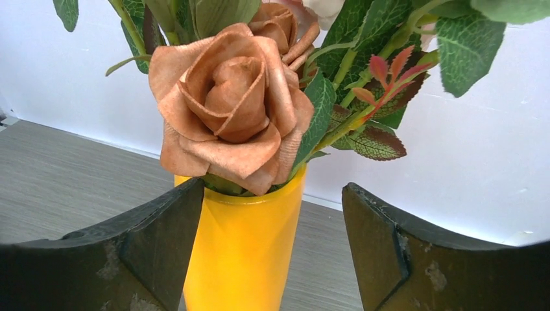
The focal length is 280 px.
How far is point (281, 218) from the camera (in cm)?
18.1
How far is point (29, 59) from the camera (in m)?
0.489
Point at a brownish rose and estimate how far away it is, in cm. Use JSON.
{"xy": [235, 108], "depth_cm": 8.1}
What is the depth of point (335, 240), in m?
0.462
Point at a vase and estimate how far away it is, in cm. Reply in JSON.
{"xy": [239, 262], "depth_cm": 19.9}
